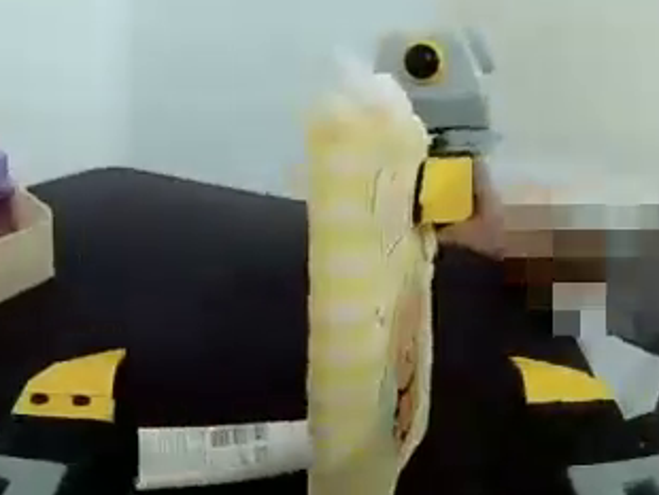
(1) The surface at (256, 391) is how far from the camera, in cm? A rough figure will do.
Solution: 28 cm
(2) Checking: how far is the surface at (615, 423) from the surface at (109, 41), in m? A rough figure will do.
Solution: 0.78 m
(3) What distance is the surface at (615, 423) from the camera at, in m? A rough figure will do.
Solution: 0.08 m
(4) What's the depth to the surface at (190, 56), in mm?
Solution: 642 mm
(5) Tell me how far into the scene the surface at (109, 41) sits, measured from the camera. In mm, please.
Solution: 622 mm
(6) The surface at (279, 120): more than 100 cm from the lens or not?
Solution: no
